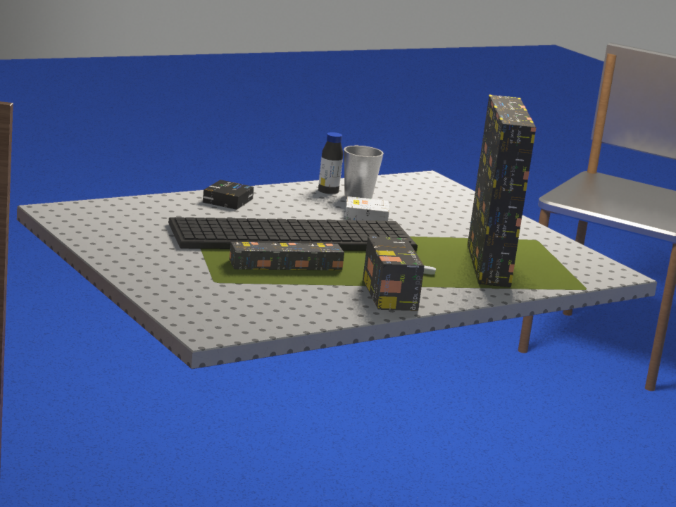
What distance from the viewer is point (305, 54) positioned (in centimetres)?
774.3

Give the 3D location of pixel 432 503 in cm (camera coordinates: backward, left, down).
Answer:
(-331.6, -21.5, 56.6)

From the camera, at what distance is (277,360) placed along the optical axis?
3971mm

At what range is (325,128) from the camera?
20.815 feet

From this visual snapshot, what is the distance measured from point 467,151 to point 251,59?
5.553 ft

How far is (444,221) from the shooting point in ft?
9.321

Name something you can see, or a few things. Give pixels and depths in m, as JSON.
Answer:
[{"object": "box", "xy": [393, 273], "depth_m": 2.346}]

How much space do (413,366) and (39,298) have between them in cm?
109.5

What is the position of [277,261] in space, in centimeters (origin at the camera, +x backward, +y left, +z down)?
(-248.1, 10.3, 1.4)

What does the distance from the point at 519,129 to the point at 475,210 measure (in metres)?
0.258

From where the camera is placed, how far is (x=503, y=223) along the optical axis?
248.9 cm

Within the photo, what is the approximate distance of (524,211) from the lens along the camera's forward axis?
5.508 metres

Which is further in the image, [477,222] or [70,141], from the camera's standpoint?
[70,141]

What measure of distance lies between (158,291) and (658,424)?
1.925m

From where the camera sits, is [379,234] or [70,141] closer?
[379,234]

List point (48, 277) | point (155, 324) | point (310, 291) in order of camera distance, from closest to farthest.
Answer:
point (155, 324) < point (310, 291) < point (48, 277)

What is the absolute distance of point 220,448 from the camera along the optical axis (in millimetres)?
3456

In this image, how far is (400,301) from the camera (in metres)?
2.365
